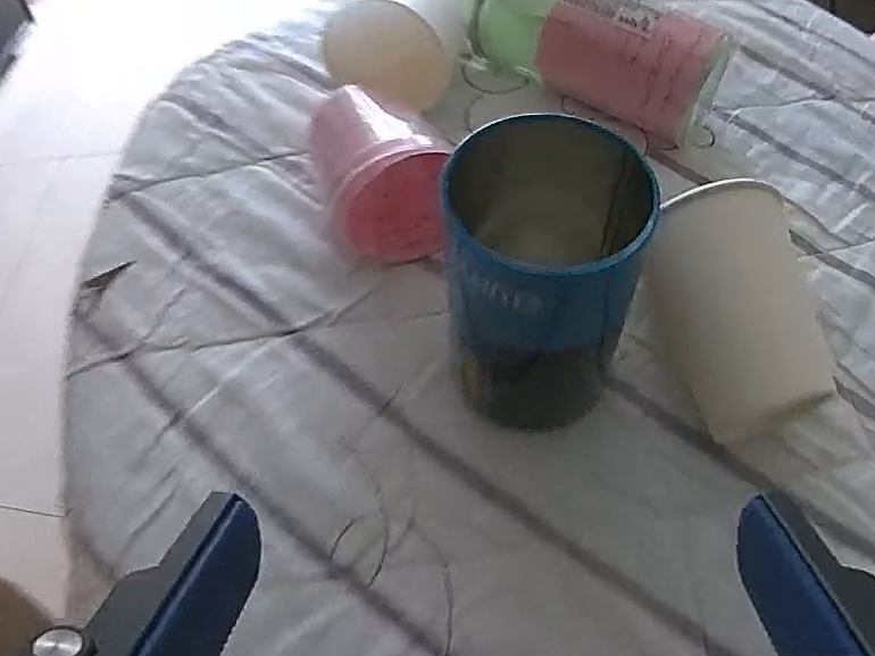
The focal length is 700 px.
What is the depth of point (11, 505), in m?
0.930
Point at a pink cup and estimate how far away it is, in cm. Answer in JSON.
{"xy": [380, 159], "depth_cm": 27.4}
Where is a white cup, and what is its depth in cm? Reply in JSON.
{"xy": [726, 283], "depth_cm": 25.2}
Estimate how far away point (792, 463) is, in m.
0.269
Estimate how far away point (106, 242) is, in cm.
32.5
